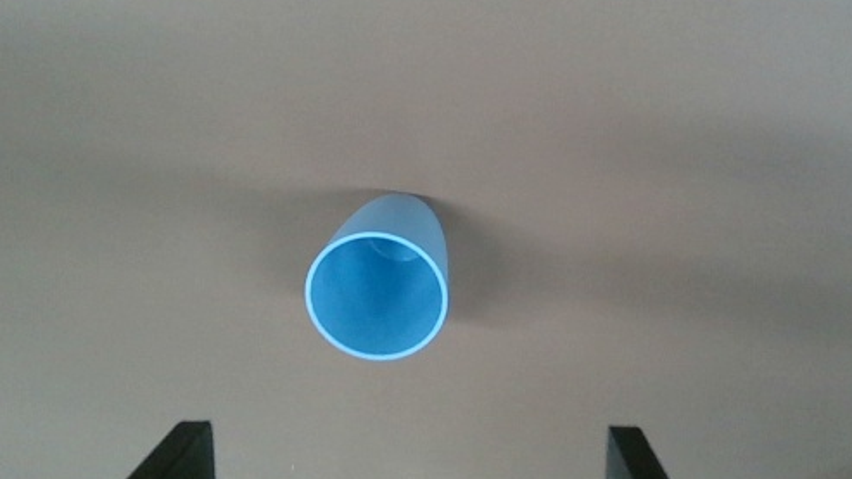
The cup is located 0.29 m from the end effector's fingertips.
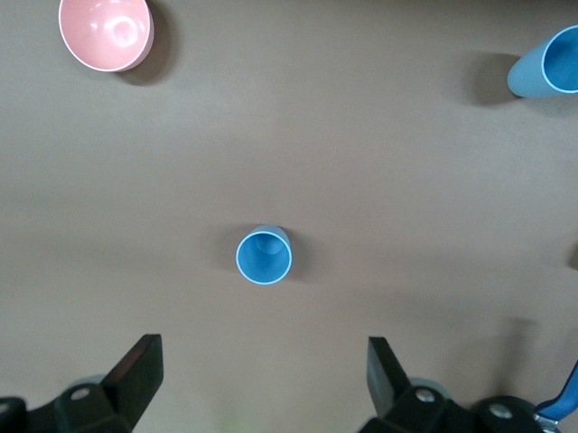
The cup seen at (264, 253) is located 0.44 m from the end effector's fingertips.
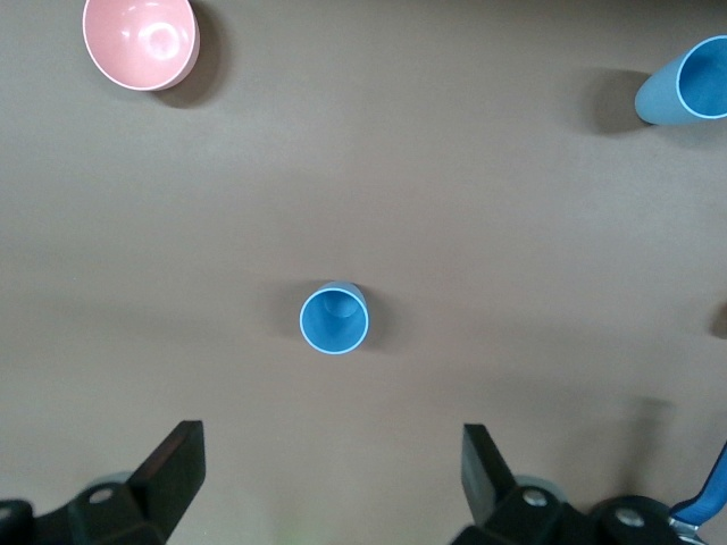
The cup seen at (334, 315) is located 0.44 m from the end effector's fingertips.
